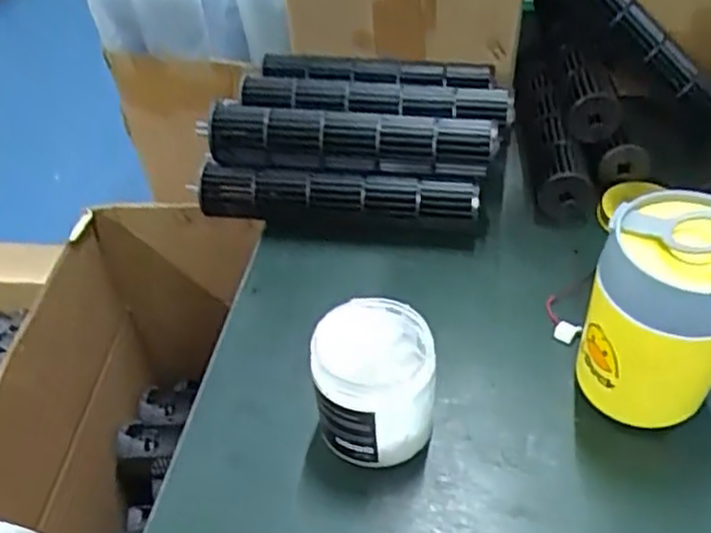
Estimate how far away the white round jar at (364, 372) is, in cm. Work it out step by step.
Edge pixels: (371, 298), (371, 468)
Actual size: about 10.6 cm
Size in the image = 468 - 298 = 170 px
Focal length: about 710 px
Distance = focal length * actual size / size in the image = 710 * 10.6 / 170 = 44.3 cm
